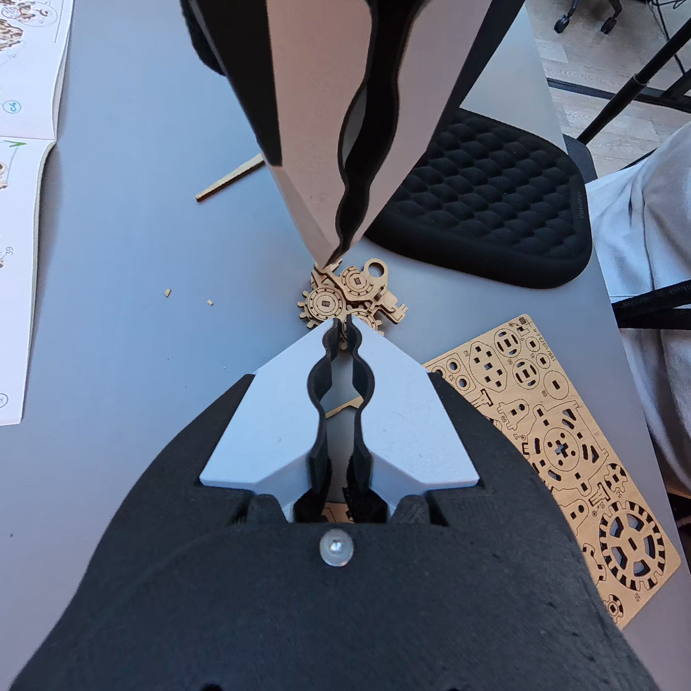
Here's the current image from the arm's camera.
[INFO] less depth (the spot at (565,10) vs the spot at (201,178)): the spot at (201,178)
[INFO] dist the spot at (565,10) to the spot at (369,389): 3047 millimetres
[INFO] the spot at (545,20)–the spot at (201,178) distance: 2760 millimetres
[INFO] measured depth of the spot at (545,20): 1750 millimetres
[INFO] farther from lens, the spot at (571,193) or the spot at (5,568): the spot at (571,193)
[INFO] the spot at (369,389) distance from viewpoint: 93 millimetres
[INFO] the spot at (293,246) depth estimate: 174 millimetres
